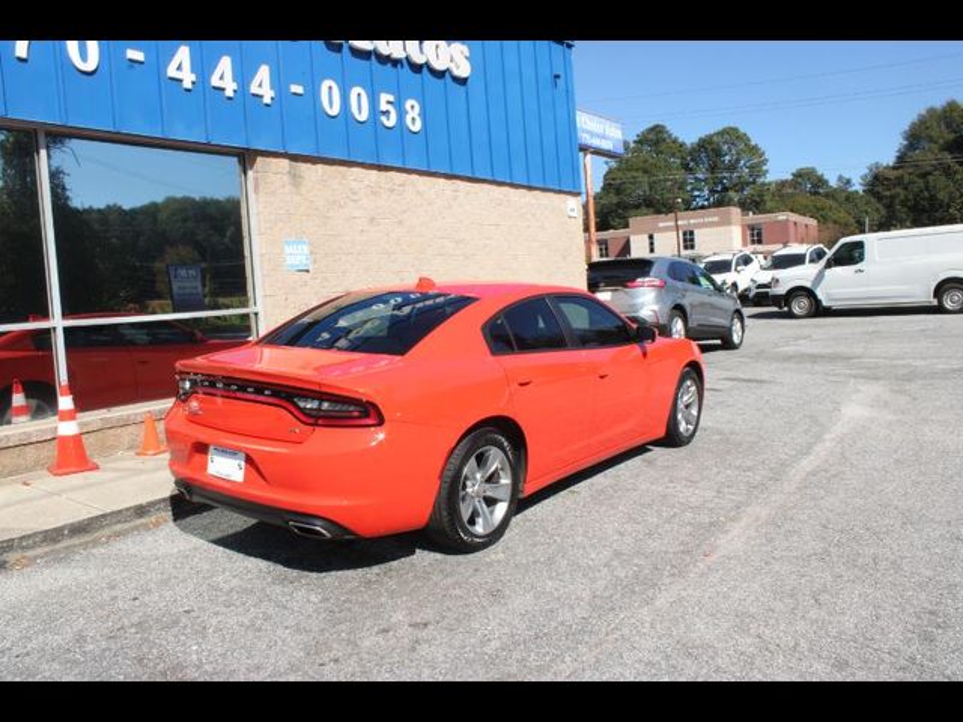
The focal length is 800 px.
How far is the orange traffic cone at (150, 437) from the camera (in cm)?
678.1
